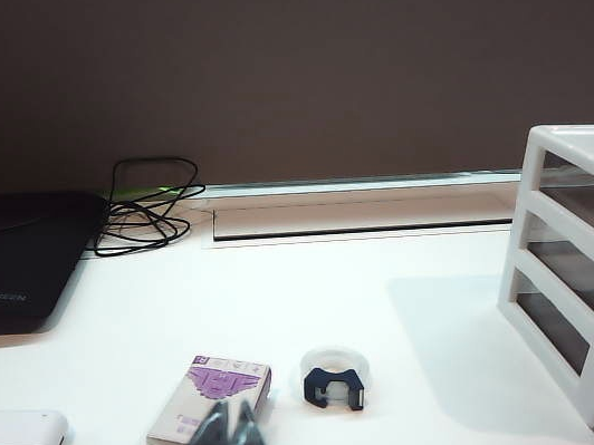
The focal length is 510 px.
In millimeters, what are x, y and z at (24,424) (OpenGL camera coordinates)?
(-157, -116, -289)

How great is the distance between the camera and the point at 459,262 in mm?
519

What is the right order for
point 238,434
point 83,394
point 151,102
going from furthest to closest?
point 151,102
point 83,394
point 238,434

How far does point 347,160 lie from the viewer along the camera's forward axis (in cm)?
66.1

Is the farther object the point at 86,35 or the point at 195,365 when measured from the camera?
the point at 86,35

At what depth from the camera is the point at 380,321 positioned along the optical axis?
42.3cm

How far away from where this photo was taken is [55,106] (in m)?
0.585

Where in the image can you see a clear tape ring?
(336, 368)

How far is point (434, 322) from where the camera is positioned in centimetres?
42.5

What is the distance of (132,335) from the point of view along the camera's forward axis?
0.401 m

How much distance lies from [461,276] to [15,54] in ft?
1.741

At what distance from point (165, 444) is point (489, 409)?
0.207 meters

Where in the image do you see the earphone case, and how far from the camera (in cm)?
(11, 443), 27.7 cm

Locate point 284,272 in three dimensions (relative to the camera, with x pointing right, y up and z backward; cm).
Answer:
(-1.3, -4.9, -49.5)

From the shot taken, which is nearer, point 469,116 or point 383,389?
point 383,389

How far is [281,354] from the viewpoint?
0.384m

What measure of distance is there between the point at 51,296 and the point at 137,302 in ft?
0.227

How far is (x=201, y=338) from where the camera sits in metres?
0.400

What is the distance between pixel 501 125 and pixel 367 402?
462 millimetres
